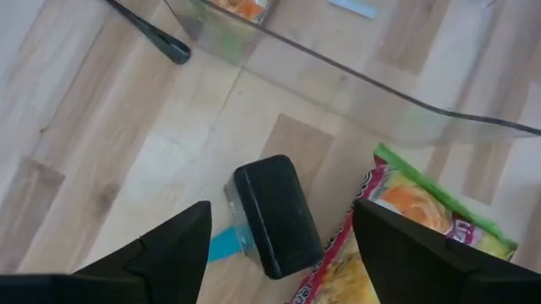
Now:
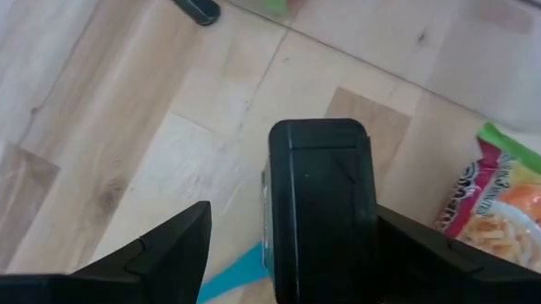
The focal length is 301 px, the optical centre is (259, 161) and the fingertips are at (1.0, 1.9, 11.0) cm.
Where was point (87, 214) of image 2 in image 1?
[88, 212]
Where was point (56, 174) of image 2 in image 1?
[62, 180]
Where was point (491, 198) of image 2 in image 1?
[376, 197]
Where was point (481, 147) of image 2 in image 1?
[375, 160]
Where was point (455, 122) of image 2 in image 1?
[364, 141]
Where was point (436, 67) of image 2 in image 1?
[354, 102]
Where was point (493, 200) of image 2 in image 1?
[377, 199]
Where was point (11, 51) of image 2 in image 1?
[20, 83]
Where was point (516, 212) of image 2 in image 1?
[390, 206]
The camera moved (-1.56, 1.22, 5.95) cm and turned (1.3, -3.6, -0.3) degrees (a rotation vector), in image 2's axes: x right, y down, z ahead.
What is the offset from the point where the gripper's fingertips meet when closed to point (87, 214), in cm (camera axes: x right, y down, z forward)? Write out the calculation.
Same point in image 1: (88, 212)
Lens distortion: small
With the camera's turn undone = (88, 212) rotated by (-1.3, 3.6, 0.3) degrees = (111, 216)
Parallax in x = 111 - 87 = 24 px
Pixels from centre = 111 - 259 = -148 px
Depth = (focal length × move right - pixels from centre × move ahead) / parallax = (301 × (-1.56) - (-148) × 5.95) / 24 = (-469.56 - (-880.6)) / 24 = 411.04 / 24 = 17.1 cm
Right of the camera ≈ -9.9 cm
Down from the camera ≈ 3.1 cm
From the fingertips = (right, down, depth) - fingertips = (-9.9, 3.1, 17.1) - (1.0, 1.9, 11.0) = (-10.9, 1.2, 6.1) cm
If I closed now, would that point be between the fingertips? no
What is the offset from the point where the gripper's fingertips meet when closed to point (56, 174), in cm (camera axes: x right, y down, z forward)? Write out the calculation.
Same point in image 1: (62, 180)
Lens distortion: small
With the camera's turn undone = (62, 180) rotated by (-1.3, 3.6, 0.3) degrees = (88, 185)
Parallax in x = 88 - 56 = 32 px
Pixels from centre = 88 - 259 = -171 px
Depth = (focal length × move right - pixels from centre × move ahead) / parallax = (301 × (-1.56) - (-171) × 5.95) / 32 = (-469.56 - (-1017.45)) / 32 = 547.89 / 32 = 17.1 cm
Right of the camera ≈ -11.7 cm
Down from the camera ≈ 0.7 cm
From the fingertips = (right, down, depth) - fingertips = (-11.7, 0.7, 17.1) - (1.0, 1.9, 11.0) = (-12.7, -1.2, 6.1) cm
If I closed now, would that point be between the fingertips? no
